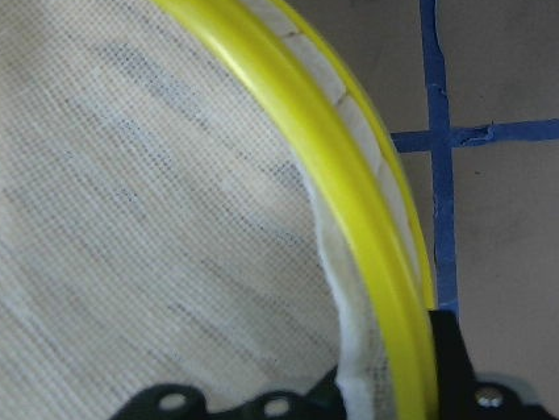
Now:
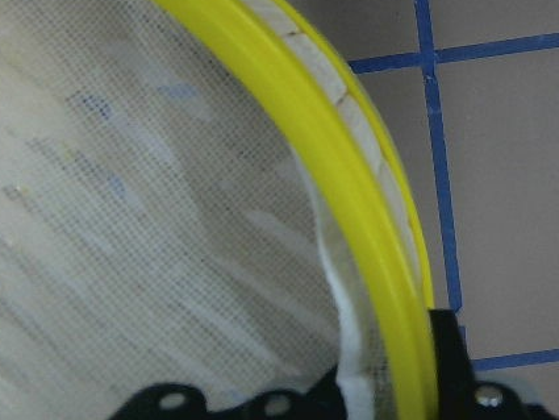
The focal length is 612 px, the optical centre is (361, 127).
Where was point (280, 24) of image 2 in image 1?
moved
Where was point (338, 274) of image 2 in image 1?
moved
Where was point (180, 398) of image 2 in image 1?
on the gripper
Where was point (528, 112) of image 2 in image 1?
out of view
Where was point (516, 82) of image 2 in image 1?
out of view
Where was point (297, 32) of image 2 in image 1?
moved
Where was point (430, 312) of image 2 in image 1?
on the gripper
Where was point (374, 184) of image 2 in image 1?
moved
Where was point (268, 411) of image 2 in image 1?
on the gripper
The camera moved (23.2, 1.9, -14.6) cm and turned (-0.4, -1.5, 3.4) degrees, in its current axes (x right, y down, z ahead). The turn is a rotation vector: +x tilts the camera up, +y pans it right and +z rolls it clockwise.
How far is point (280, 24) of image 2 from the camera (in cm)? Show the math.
Match in image 1: it moved, so can't triangulate
Estimated depth: about 13.0 cm
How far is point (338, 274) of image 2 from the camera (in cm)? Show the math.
Match in image 1: it moved, so can't triangulate
Estimated depth: about 12.7 cm
